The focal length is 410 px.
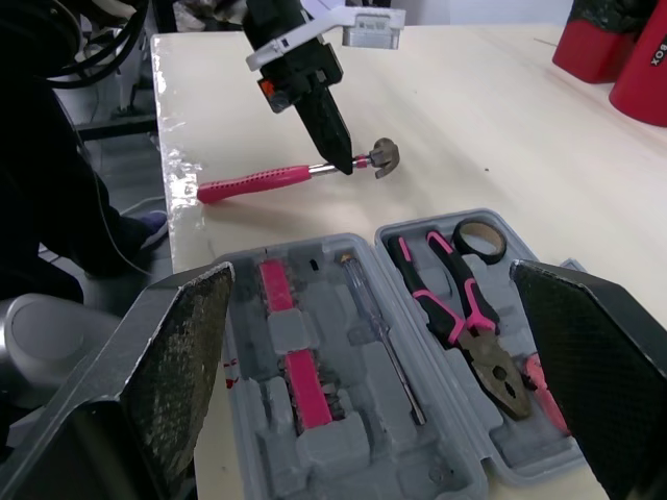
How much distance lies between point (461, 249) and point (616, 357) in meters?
0.27

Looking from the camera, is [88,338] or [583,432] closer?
[583,432]

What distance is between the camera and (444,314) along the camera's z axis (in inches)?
10.93

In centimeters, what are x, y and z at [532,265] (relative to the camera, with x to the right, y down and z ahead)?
(4.5, 0.3, 9.4)

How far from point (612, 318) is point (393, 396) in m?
0.19

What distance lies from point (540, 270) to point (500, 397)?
7.21 inches

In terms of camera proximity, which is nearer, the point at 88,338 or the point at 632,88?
the point at 88,338

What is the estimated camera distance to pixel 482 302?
0.29 m

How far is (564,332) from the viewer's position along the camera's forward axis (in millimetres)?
80

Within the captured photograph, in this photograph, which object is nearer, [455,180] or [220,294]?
[220,294]

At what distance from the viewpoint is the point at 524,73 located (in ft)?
2.12

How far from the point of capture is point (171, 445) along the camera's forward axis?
0.07 m

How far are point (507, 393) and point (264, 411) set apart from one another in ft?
0.47

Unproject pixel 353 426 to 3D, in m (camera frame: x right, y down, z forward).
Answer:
(0.010, 0.096, 0.225)

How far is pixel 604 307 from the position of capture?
0.07 m

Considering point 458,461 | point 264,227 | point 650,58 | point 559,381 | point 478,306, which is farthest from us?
point 650,58

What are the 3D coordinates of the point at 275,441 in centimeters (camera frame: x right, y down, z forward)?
(-3.2, 10.3, 22.2)

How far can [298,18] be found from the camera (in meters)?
0.29

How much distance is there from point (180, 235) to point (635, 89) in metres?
0.59

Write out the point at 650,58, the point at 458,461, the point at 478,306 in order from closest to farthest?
1. the point at 458,461
2. the point at 478,306
3. the point at 650,58

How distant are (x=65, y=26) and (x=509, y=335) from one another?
0.39 meters

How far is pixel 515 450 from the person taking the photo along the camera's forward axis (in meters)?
0.23

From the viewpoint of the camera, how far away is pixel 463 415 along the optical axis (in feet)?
0.77
